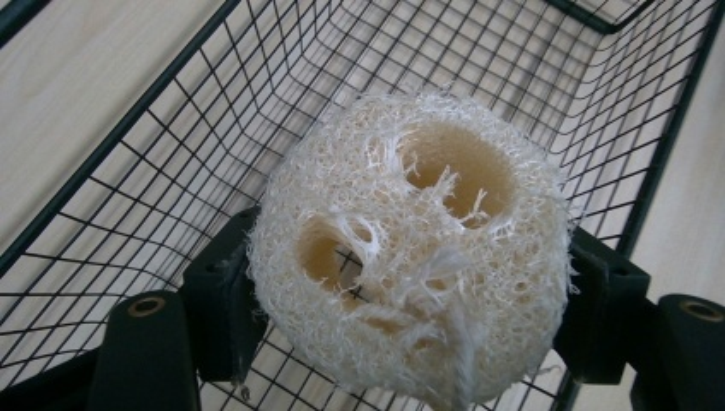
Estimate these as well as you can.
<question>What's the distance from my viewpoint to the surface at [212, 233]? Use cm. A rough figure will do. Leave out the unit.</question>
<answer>18</answer>
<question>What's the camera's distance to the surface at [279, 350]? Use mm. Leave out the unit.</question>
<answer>167</answer>
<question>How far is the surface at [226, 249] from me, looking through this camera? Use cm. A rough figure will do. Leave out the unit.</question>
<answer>8</answer>
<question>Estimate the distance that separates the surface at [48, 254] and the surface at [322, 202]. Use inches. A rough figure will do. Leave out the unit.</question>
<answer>7</answer>
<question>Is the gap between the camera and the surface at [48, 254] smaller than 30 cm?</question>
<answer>Yes.</answer>
